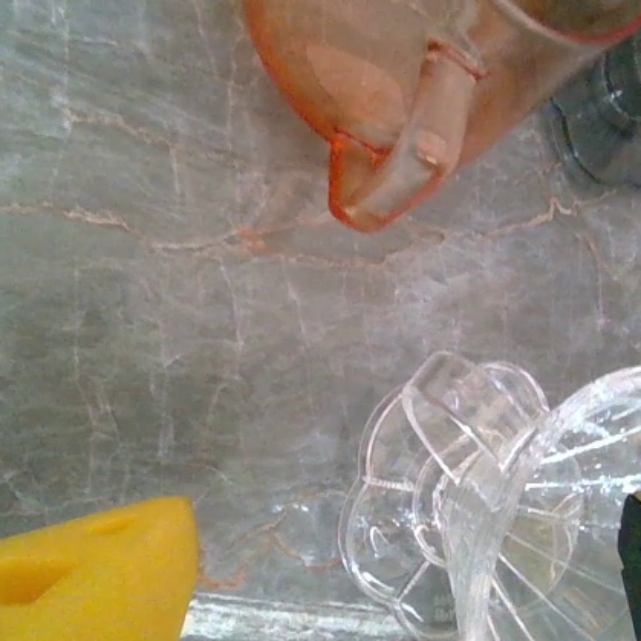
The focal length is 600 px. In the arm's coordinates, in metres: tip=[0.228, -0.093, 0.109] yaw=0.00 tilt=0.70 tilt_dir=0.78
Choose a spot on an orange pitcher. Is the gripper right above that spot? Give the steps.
Orange pitcher: pixel (412, 46)
Spot straight below the gripper: (237, 425)
Offset right in the picture ≈ 0.024 m
Offset up in the picture ≈ 0.094 m
Picture right, in the arm's axes = (cos(yaw), sin(yaw)) = (cos(0.00), sin(0.00)) = (1.000, 0.000)
Picture up, in the arm's axes = (-sin(yaw), cos(yaw)) = (0.000, 1.000)
Move = offset right * picture right + offset up * picture up = 0.024 * (1.000, 0.000) + 0.094 * (0.000, 1.000) = (0.024, 0.094) m
Target = tip + move = (0.228, -0.093) + (0.024, 0.094) = (0.252, 0.001) m
Distance to move = sqrt(0.024^2 + 0.094^2) = 0.097 m
Lined up (within 0.02 m)? 0.097 >= 0.02, so no
